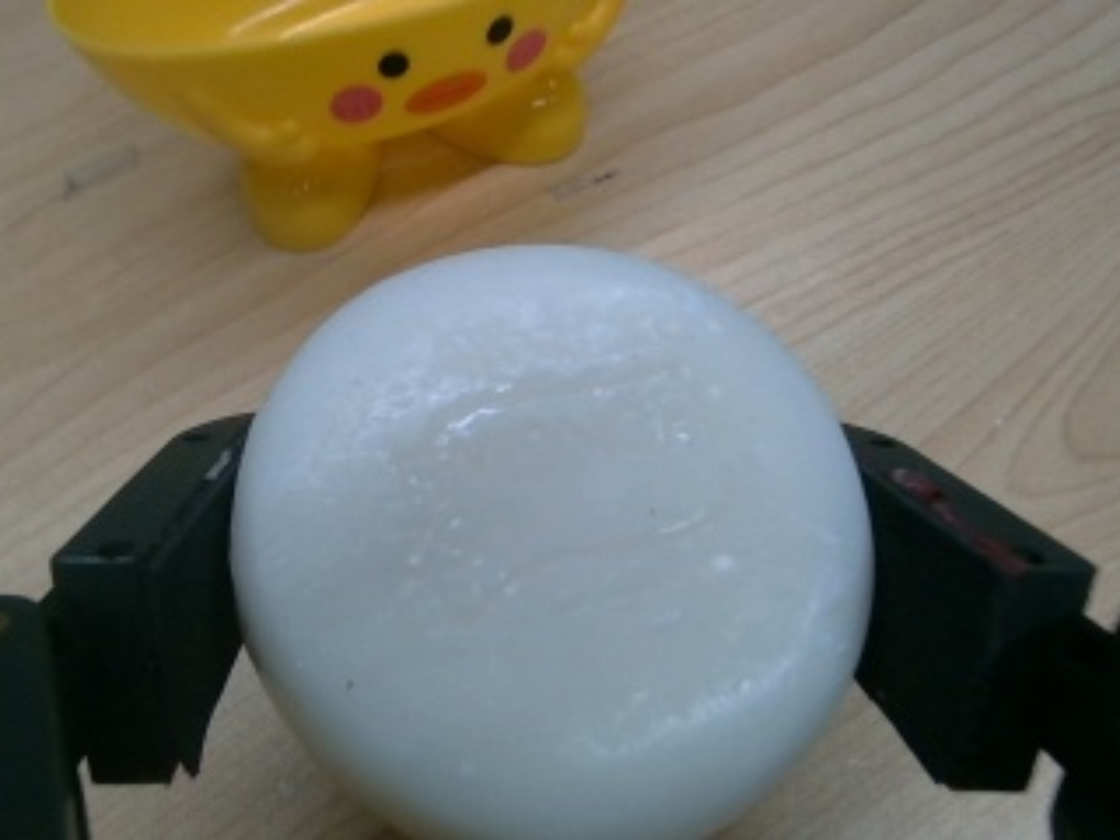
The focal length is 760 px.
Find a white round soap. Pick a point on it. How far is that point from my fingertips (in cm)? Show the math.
Where the fingertips would meet: pixel (516, 471), depth ≈ 11.4 cm
White round soap: pixel (551, 561), depth ≈ 7.2 cm
Forward = object depth − fingertip depth = 7.2 − 11.4 = -4.2 cm
Right of the fingertips ≈ 0.0 cm
Down from the fingertips ≈ 0.6 cm
Total distance = √(forward² + right² + down²) = √((-4.2)² + 0.0² + 0.6²) = 4.2 cm
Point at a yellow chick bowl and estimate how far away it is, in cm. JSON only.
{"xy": [306, 78], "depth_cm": 13.3}
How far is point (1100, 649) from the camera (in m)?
0.065
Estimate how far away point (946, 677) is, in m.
0.071
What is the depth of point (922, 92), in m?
0.194
